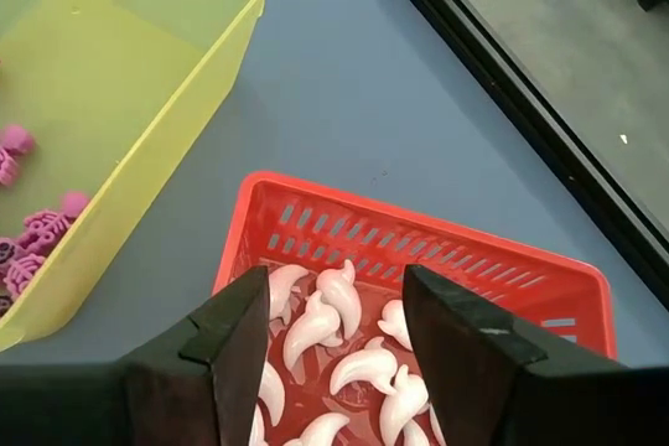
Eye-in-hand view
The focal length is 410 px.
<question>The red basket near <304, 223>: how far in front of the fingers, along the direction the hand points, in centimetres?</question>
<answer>5.9 centimetres</answer>
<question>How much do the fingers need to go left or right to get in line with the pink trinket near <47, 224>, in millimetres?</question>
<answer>112 millimetres to the left</answer>
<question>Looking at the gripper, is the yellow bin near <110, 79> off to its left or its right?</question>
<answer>Left</answer>
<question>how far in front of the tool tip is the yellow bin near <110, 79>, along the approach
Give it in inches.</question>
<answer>4.7 inches</answer>
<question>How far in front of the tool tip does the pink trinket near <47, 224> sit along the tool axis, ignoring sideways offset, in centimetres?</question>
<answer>5.6 centimetres</answer>
